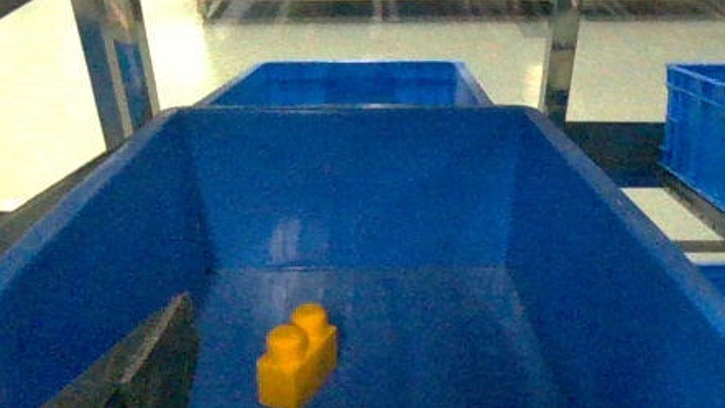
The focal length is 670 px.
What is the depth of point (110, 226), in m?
0.447
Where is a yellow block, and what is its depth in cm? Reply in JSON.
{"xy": [296, 361], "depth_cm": 47.1}
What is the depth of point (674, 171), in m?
1.037
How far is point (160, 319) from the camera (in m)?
0.093
